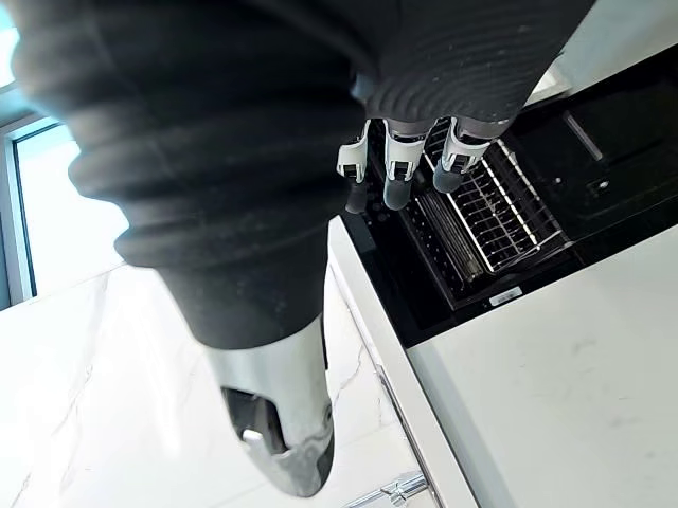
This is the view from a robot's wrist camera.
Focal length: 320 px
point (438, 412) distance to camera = 50.4cm.
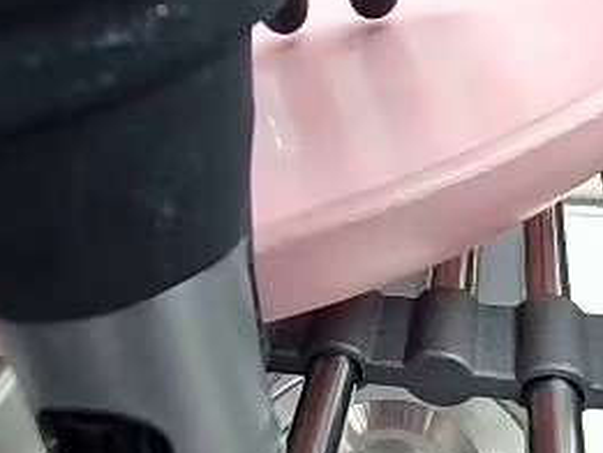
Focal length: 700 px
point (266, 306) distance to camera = 7.9cm.
